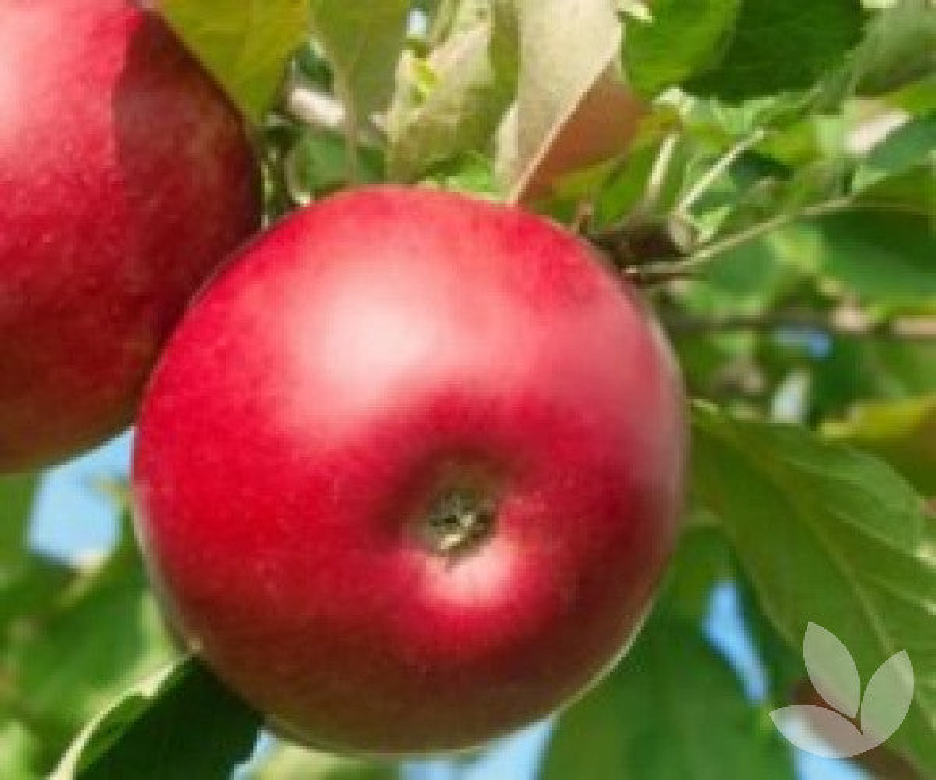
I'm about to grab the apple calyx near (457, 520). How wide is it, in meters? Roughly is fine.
Maybe 0.01 meters.
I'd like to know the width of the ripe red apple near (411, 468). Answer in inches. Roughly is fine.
It measures about 3 inches.
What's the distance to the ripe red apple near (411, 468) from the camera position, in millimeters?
493 millimeters.
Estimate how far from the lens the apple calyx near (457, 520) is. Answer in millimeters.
The depth is 501 millimeters.
